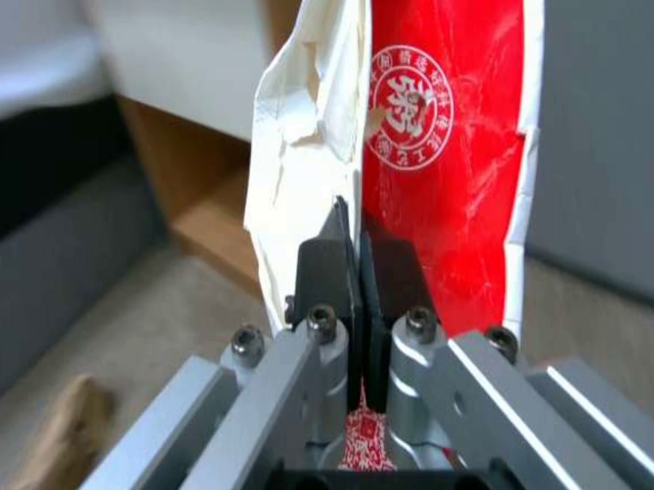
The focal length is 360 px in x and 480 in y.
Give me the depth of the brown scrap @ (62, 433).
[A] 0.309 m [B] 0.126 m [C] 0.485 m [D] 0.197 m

C

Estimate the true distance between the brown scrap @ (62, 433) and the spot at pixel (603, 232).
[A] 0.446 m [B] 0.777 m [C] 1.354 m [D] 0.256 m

B

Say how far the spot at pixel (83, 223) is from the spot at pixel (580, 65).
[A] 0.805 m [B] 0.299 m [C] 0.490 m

A

